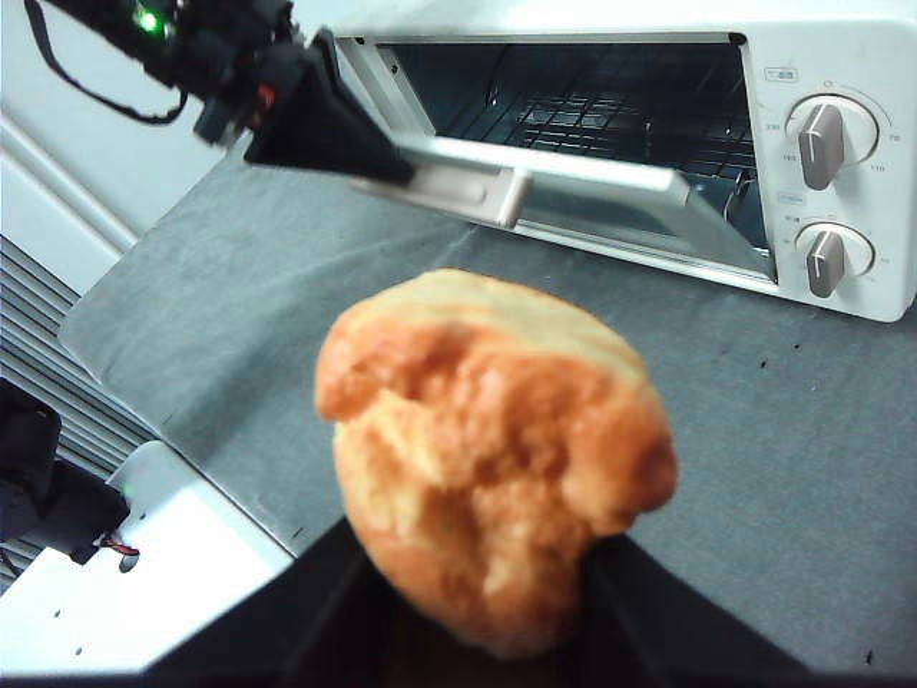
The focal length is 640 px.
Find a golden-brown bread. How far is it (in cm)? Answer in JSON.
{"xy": [489, 443], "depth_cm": 7.9}
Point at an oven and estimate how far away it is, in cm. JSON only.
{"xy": [846, 59], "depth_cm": 24.3}
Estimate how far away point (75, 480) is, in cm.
50.1
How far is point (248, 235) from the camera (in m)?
0.741
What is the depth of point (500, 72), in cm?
53.4
